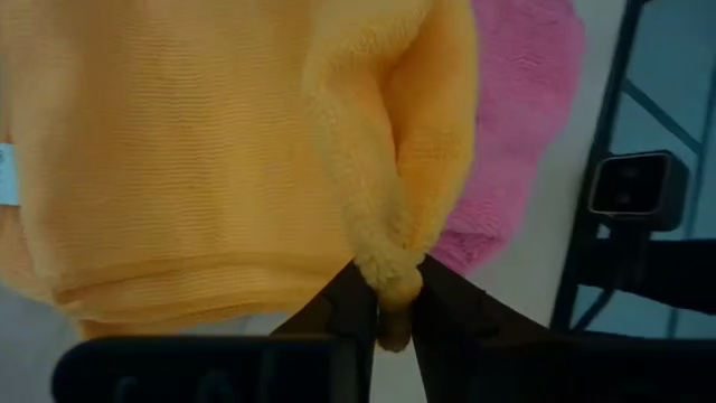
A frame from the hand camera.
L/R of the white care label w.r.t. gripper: Left
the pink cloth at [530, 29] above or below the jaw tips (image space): Above
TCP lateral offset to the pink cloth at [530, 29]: 0.08 m right
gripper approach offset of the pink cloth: 0.11 m
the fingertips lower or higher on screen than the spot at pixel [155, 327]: Higher
